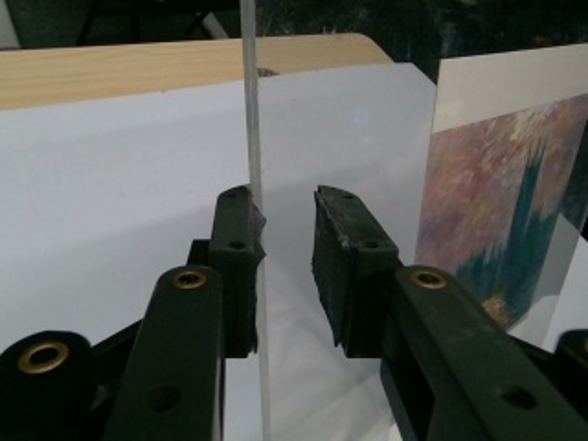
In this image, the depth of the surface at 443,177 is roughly 6.8 inches.
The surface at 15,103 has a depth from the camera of 13.2 inches.
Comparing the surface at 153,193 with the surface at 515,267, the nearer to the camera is the surface at 515,267.
